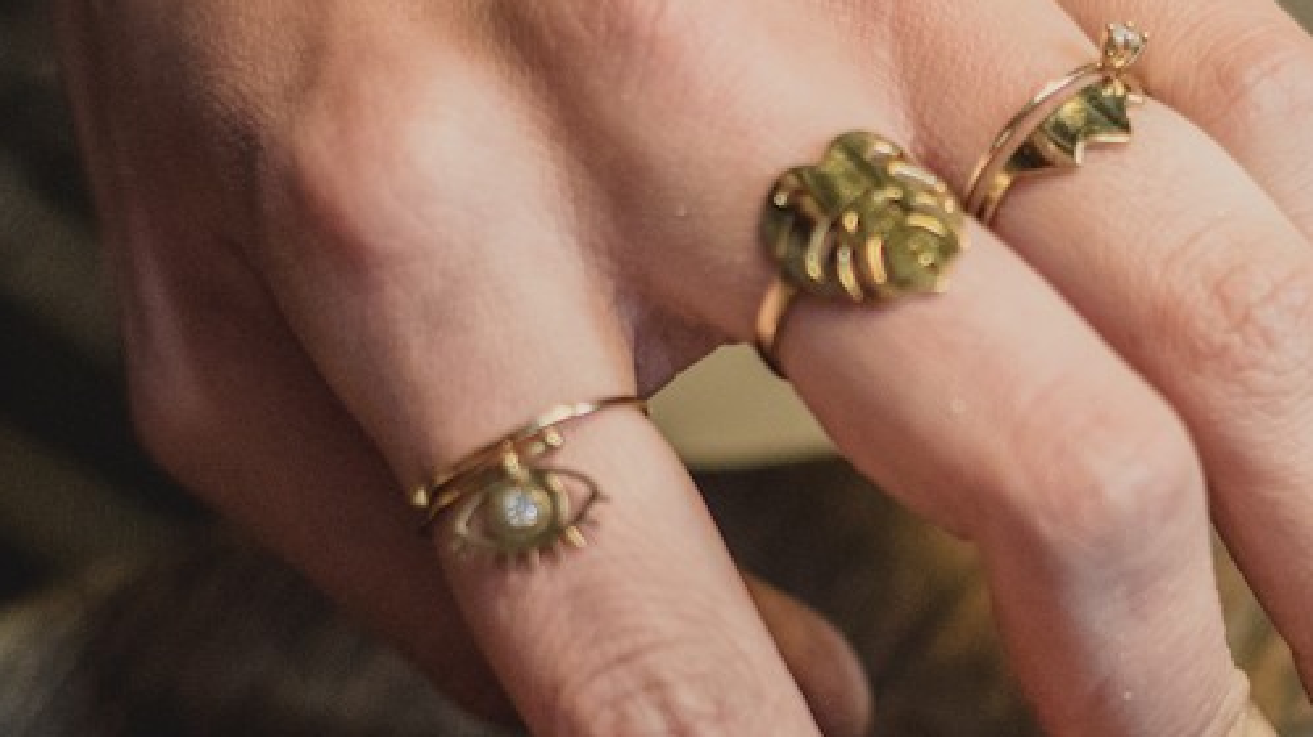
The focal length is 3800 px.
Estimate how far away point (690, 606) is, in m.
0.287
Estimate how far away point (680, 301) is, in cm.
29.8
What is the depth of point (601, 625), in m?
0.286
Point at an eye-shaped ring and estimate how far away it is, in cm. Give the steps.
Position in the image: (517, 490)
Edges: (440, 530), (638, 404)
Span in pixels = √((638 - 440)² + (530 - 404)²) = 235 px
True span ≈ 1.8 cm
Depth = focal length × true span / span in pixels = 3800 × 1.8 / 235 = 29.1 cm
